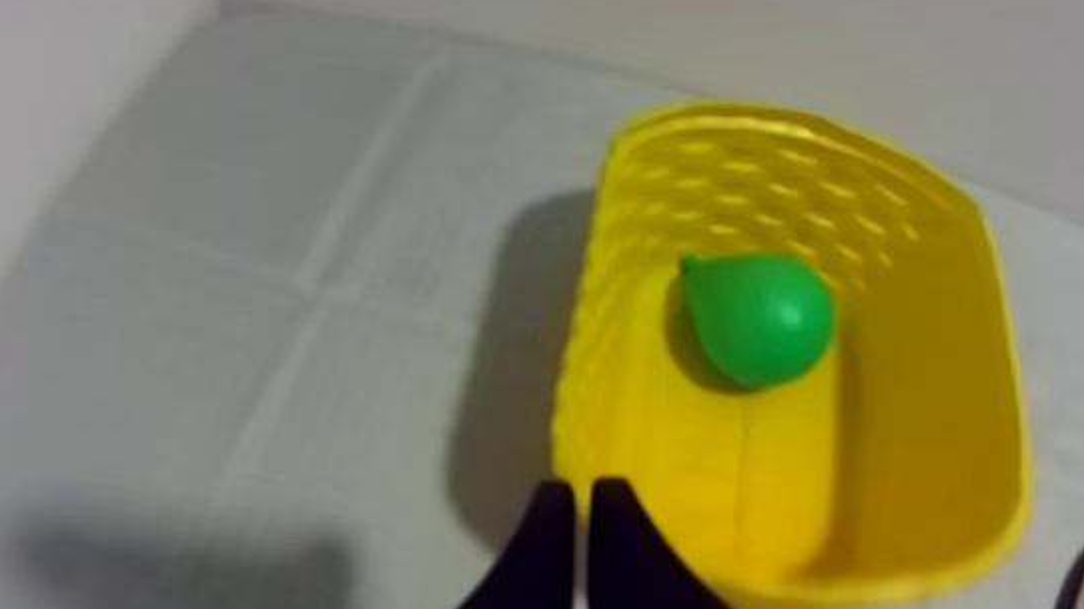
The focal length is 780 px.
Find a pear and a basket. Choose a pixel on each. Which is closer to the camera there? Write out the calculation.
Pear: at (758, 319), depth ≈ 36.3 cm
Basket: at (942, 459), depth ≈ 31.2 cm
Compare the depths: 31.2 < 36.3
Answer: basket
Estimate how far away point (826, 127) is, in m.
0.356
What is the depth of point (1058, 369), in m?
0.437
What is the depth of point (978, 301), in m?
0.318
